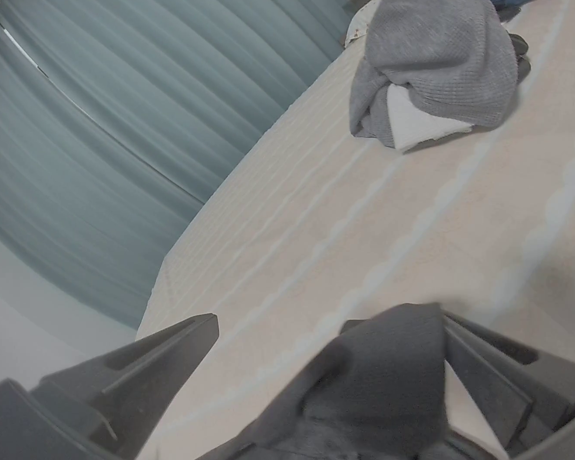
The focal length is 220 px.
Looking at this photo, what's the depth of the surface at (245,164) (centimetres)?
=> About 87.4 centimetres.
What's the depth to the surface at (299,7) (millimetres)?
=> Somewhere near 912 millimetres.
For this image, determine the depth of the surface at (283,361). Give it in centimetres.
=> Maybe 18.7 centimetres.
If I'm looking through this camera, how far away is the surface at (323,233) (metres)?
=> I'd say 0.240 metres.
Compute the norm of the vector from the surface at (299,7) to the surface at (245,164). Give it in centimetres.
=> Looks like 102.5 centimetres.
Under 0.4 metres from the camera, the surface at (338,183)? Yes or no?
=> yes
